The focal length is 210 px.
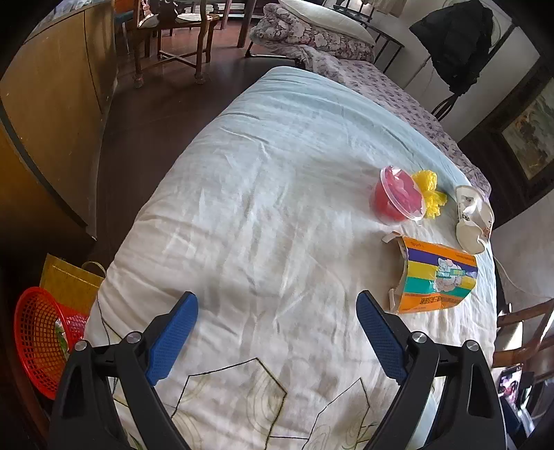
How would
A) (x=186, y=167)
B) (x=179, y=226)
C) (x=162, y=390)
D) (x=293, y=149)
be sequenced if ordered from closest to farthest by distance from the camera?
(x=162, y=390) → (x=179, y=226) → (x=186, y=167) → (x=293, y=149)

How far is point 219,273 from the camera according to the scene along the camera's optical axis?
12.2cm

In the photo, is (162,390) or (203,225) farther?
(203,225)

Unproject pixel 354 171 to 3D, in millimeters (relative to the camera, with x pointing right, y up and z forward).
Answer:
(73, 61, 188)

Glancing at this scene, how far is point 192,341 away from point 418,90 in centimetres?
178.6

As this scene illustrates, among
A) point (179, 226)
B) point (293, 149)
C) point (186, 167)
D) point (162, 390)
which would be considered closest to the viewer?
point (162, 390)

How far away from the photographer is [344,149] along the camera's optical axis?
19.8 centimetres

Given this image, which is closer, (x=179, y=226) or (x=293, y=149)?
(x=179, y=226)

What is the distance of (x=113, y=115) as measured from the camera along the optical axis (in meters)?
0.743

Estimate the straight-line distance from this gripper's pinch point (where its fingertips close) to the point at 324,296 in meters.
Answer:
0.031

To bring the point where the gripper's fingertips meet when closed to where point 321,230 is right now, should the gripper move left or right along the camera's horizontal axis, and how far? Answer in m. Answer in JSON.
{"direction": "right", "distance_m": 0.032}

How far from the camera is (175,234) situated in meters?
0.123

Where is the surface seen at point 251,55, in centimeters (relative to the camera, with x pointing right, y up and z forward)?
(-20.8, 144.0, 124.7)

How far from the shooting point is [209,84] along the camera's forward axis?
3.220 ft

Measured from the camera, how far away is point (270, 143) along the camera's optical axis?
0.173 m

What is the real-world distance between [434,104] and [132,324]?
5.587ft

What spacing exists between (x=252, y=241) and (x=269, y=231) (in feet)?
0.043

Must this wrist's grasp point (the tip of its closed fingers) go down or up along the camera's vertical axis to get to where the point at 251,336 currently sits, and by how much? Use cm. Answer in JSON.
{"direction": "down", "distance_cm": 2.3}

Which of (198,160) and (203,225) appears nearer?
(203,225)

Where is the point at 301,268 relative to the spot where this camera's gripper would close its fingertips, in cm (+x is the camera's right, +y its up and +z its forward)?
(1.6, 1.3, 0.6)

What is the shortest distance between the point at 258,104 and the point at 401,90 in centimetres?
138.9

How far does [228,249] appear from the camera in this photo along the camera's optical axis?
0.423ft

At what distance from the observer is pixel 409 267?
134mm

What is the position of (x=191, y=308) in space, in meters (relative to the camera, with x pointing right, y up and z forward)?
(-0.045, -0.038, 0.101)

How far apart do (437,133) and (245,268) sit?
1260 mm

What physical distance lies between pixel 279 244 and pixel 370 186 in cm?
11.3

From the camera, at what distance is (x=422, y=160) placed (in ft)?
0.800
